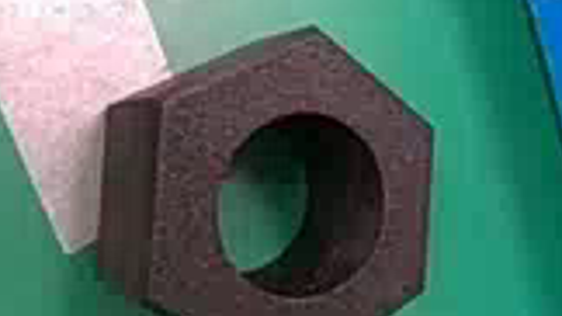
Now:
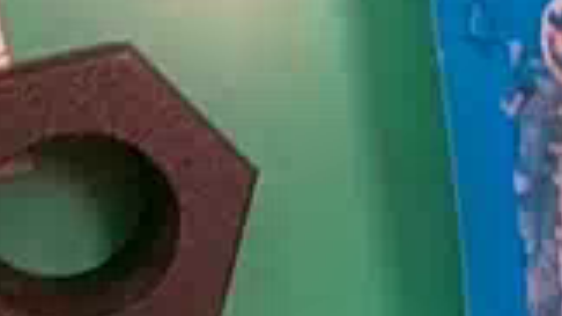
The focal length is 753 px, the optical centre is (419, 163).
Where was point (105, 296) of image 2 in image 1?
[316, 273]
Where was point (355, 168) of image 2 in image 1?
[477, 127]
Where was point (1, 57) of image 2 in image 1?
[165, 70]
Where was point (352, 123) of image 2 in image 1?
[467, 85]
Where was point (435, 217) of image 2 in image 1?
[549, 162]
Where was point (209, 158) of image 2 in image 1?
[396, 122]
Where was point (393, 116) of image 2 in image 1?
[500, 73]
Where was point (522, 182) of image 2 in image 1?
out of view
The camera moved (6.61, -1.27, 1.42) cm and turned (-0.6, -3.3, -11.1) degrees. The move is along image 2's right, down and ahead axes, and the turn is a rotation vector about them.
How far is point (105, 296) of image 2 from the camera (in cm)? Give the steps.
Same point in image 1: (316, 273)
Lens distortion: small
Without the rotation = (316, 273) rotated by (0.6, 3.3, 11.1) degrees = (341, 247)
Parallax in x = 341 - 105 = 236 px
Pixels from centre = 341 - 419 = -78 px
Depth = (focal length * move right - pixels from centre * move ahead) / parallax = (753 * 6.61 - (-78) * 1.42) / 236 = (4977.33 - (-110.76)) / 236 = 5088.09 / 236 = 21.6 cm
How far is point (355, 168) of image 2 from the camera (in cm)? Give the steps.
Same point in image 1: (477, 127)
Lens distortion: small
Without the rotation = (477, 127) rotated by (0.6, 3.3, 11.1) degrees = (527, 135)
Parallax in x = 527 - 355 = 172 px
Pixels from centre = 527 - 419 = 108 px
Depth = (focal length * move right - pixels from centre * move ahead) / parallax = (753 * 6.61 - 108 * 1.42) / 172 = (4977.33 - 153.36) / 172 = 4823.97 / 172 = 28.0 cm
